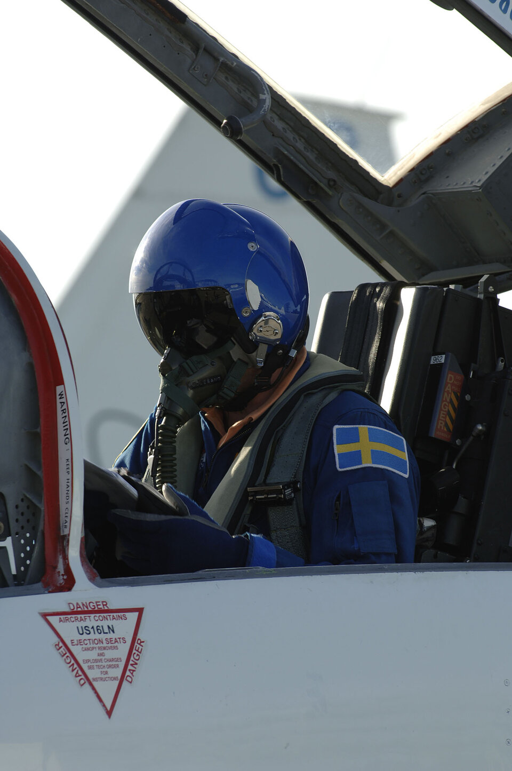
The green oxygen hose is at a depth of 1.99 m.
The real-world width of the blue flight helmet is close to 0.25 m.
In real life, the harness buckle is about 0.08 m long.
